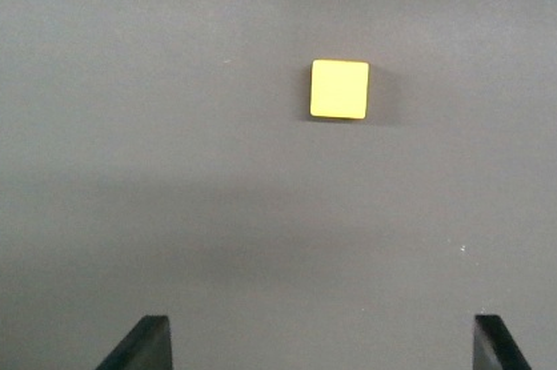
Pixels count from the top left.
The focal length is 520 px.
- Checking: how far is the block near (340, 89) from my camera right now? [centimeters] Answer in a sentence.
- The z-distance from the camera to the block near (340, 89) is 47.5 centimeters.
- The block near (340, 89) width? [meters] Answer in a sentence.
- For the block near (340, 89), the width is 0.055 meters.
